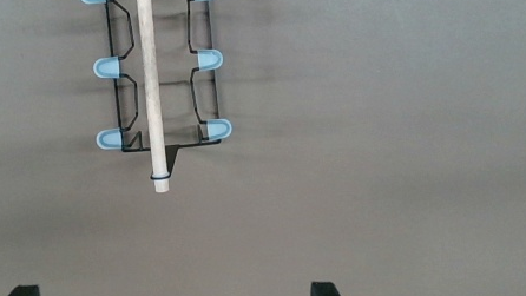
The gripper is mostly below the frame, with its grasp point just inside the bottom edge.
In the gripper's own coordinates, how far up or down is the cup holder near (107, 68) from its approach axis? up by 8.7 centimeters
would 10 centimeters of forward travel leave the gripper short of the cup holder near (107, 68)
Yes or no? yes
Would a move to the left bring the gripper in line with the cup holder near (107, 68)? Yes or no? yes
